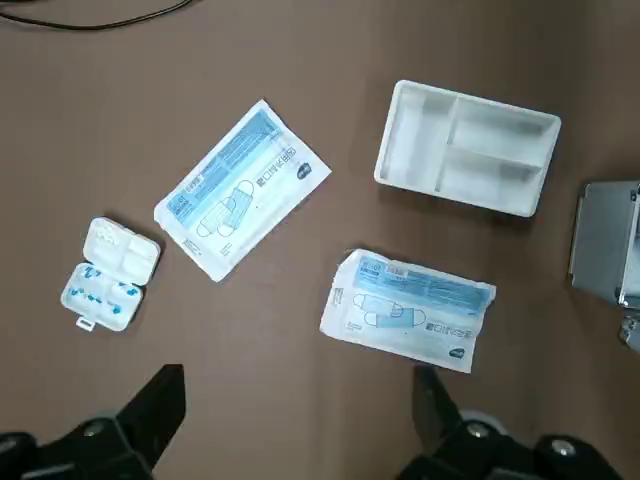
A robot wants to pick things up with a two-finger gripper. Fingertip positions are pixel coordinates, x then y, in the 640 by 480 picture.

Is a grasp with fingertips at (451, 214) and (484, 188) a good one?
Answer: No

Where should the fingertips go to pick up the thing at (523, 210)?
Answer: [[470, 118], [476, 94]]

